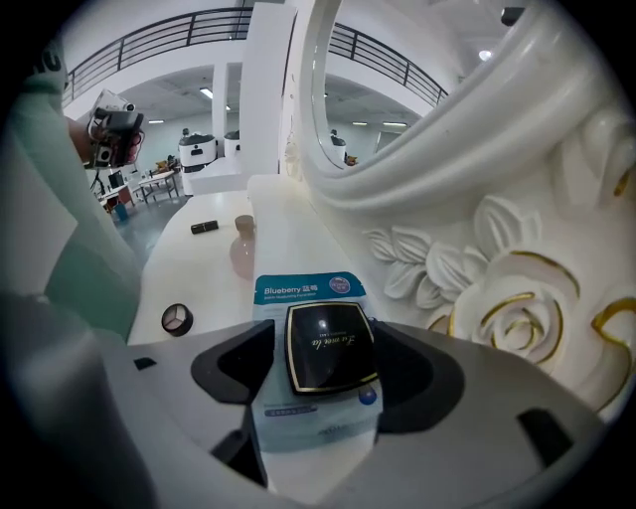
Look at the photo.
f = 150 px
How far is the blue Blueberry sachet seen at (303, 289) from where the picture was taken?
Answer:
Relative to the camera, the blue Blueberry sachet seen at (303, 289) sits at a depth of 151 millimetres.
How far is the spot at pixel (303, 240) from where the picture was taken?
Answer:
Relative to the camera, the spot at pixel (303, 240) sits at a depth of 226 millimetres.
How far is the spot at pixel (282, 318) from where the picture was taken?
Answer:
Relative to the camera, the spot at pixel (282, 318) sits at a depth of 124 millimetres.
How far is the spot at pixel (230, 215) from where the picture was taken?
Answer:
Relative to the camera, the spot at pixel (230, 215) sits at a depth of 430 millimetres.
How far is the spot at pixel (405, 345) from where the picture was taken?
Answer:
Relative to the camera, the spot at pixel (405, 345) sits at a depth of 65 millimetres.
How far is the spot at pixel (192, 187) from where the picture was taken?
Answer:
Relative to the camera, the spot at pixel (192, 187) sits at a depth of 777 millimetres.
